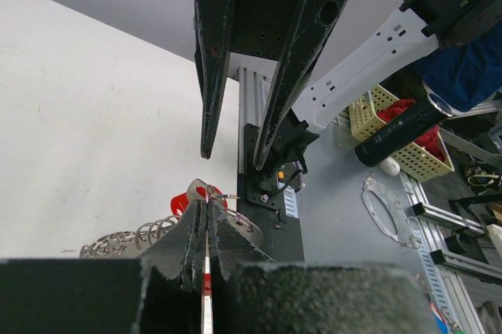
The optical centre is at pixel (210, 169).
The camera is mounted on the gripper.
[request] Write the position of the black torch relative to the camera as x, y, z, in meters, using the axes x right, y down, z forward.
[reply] (0.474, -0.125, 0.649)
